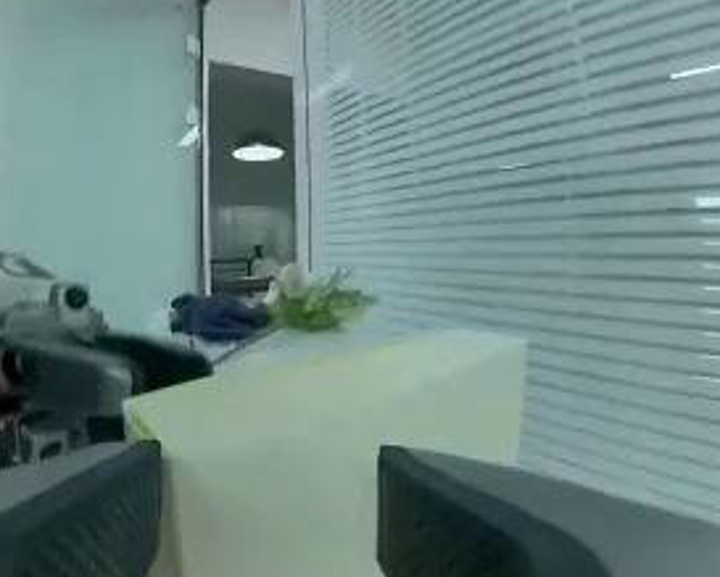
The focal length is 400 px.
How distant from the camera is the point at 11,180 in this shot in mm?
1048

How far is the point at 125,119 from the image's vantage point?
1274 millimetres

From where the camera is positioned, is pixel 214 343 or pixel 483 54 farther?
pixel 483 54

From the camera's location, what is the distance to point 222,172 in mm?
2059

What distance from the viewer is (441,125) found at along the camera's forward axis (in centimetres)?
58.2

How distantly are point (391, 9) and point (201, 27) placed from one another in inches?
48.46

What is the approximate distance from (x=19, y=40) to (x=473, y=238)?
1.71 meters

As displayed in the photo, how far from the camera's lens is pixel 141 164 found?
4.384 ft

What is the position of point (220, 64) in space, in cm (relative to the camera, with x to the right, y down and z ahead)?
(-62.4, -106.3, 161.1)

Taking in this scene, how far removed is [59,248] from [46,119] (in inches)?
19.87

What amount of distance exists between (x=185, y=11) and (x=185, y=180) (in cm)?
76.5

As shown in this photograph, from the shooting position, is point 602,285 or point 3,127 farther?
point 3,127

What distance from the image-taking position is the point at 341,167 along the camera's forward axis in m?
0.76

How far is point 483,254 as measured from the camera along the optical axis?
55.3 cm

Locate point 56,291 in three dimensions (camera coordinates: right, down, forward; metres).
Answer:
(-0.200, 0.005, 0.215)

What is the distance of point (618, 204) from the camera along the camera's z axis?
415 mm

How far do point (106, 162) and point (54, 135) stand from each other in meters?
0.23

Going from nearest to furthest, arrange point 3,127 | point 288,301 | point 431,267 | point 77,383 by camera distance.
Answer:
point 77,383
point 288,301
point 431,267
point 3,127

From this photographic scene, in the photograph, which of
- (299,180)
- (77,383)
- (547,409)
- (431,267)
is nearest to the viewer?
(77,383)

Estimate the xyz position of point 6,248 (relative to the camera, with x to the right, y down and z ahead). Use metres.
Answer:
(-1.264, -0.127, 1.069)

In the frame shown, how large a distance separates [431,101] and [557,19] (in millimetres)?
221

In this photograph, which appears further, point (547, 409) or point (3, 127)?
point (3, 127)

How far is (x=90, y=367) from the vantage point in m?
0.15
